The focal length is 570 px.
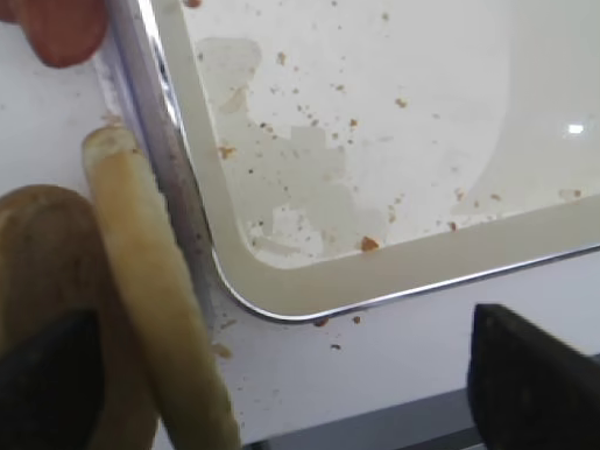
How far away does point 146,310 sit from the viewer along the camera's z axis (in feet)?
0.369

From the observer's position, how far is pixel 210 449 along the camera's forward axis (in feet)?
0.405

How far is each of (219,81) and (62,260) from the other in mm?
81

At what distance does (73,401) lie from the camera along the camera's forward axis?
0.343 ft

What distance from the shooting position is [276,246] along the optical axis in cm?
21.0

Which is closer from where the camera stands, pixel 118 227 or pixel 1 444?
pixel 1 444

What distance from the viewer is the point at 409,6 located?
0.195m

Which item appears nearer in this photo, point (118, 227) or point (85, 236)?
point (118, 227)

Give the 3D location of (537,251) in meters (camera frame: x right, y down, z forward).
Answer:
(0.084, 0.009, 0.206)

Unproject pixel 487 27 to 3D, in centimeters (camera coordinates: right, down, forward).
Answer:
(6.5, -6.9, 20.1)

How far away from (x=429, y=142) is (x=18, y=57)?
14.2cm

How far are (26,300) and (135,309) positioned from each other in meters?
0.033

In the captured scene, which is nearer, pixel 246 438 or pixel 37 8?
pixel 37 8

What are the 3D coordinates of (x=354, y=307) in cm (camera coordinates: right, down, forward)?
(1.9, 2.8, 19.5)

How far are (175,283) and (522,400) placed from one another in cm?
6.7

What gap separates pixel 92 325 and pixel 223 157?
0.097 m

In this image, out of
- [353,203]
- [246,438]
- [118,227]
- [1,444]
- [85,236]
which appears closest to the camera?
[1,444]

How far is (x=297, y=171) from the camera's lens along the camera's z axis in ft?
0.670

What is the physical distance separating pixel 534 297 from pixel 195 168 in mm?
147

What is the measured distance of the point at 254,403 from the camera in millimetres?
230

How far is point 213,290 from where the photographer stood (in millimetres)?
213

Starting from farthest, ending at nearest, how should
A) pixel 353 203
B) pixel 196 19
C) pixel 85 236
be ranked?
1. pixel 353 203
2. pixel 196 19
3. pixel 85 236

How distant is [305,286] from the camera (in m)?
0.205
